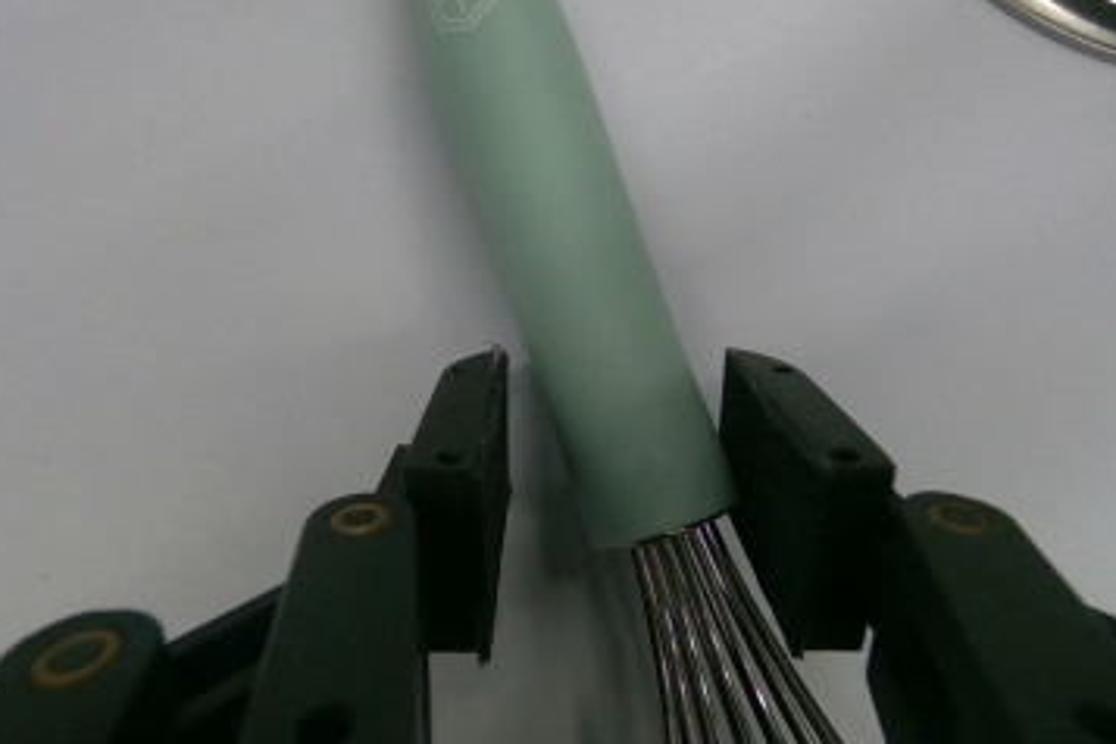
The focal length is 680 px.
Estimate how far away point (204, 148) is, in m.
0.120
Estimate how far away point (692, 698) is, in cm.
8.0
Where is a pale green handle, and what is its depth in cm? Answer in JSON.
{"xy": [523, 126], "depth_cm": 10.0}
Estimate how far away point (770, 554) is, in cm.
7.9
